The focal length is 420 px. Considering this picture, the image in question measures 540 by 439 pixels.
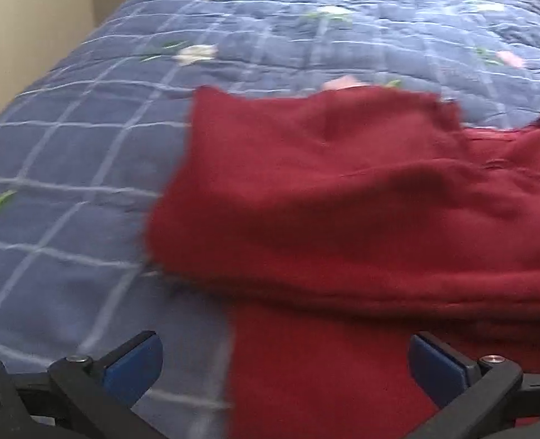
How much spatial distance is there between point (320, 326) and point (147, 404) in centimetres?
8.5

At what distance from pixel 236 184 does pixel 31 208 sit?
140 mm

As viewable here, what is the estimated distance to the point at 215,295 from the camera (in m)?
0.20

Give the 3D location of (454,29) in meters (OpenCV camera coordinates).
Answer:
(0.264, -0.280, 0.518)

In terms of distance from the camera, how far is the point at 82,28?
1.47 meters

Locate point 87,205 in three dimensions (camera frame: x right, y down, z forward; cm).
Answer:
(-11.5, -0.9, 24.5)

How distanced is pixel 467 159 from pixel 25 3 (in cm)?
143.2

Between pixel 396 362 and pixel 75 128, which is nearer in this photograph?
pixel 396 362

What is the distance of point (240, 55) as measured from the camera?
1.293 ft

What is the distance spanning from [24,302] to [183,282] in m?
0.09

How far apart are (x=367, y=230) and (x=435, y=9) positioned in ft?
1.80

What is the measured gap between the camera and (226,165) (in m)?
0.23

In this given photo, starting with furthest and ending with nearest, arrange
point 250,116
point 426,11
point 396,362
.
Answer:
point 426,11 → point 250,116 → point 396,362

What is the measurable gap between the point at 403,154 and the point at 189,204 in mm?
152

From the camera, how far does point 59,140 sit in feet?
0.96

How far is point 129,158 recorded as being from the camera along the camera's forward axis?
278 millimetres

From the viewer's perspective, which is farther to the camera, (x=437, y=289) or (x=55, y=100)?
(x=55, y=100)

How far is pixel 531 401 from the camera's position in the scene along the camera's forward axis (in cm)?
7.8

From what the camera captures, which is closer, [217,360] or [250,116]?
[217,360]

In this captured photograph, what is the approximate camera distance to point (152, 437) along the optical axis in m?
0.06

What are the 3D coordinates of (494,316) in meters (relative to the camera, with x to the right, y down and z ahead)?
(0.109, 0.047, 0.178)

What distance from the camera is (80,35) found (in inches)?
57.91

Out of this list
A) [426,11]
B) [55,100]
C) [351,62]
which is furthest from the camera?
[426,11]
